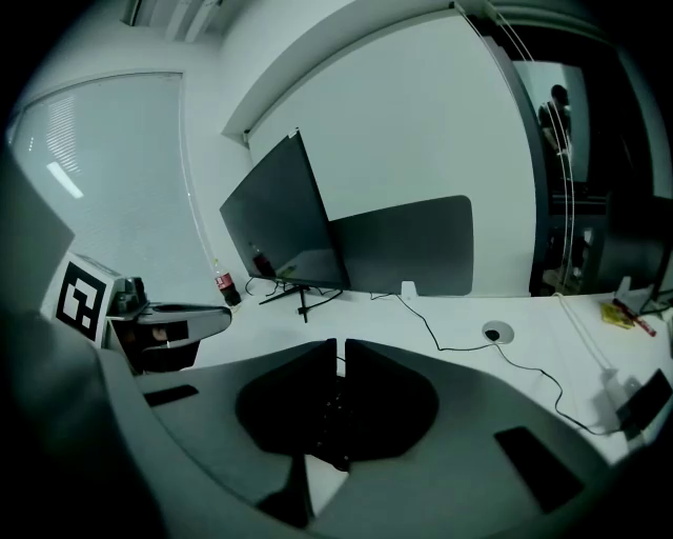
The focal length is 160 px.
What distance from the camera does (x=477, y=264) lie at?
43.7cm

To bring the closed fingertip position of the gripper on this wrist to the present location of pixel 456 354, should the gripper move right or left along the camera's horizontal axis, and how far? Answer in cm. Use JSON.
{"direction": "right", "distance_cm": 22.0}

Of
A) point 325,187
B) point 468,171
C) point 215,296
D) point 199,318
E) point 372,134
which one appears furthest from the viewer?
point 215,296

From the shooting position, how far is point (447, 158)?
14.85 inches

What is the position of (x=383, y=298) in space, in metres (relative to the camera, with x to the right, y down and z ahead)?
(0.137, 0.101, 0.465)

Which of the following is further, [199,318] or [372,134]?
[372,134]

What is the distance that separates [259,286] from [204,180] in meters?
0.723

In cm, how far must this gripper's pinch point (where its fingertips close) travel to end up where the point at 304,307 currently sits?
40.7

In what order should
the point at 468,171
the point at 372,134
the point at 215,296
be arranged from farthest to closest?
the point at 215,296
the point at 372,134
the point at 468,171

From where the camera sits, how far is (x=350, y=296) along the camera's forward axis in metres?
0.532

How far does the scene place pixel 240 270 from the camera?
879 mm

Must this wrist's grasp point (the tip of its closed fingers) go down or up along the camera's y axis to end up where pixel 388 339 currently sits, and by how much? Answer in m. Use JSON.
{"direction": "down", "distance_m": 0.107}

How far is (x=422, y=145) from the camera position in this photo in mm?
401

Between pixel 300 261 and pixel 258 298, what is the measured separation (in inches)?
17.73

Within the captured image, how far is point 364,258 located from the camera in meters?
0.450

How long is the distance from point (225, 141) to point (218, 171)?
237 mm

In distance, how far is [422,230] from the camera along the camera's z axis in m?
0.328

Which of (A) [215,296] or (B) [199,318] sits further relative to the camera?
(A) [215,296]

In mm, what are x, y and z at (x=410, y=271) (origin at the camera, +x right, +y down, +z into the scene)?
(186, 15, 386)

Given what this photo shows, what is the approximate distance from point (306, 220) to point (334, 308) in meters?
0.280

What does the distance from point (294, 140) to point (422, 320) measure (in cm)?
47.2

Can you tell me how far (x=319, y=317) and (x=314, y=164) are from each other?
0.633m

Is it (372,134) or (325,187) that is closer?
(372,134)

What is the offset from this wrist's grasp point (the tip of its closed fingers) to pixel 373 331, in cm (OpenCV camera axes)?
(9.1, 10.2, 24.7)

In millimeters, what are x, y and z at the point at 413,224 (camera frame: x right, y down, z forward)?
(171, -91, 334)

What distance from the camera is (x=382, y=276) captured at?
0.443 meters

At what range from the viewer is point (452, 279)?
33.1 centimetres
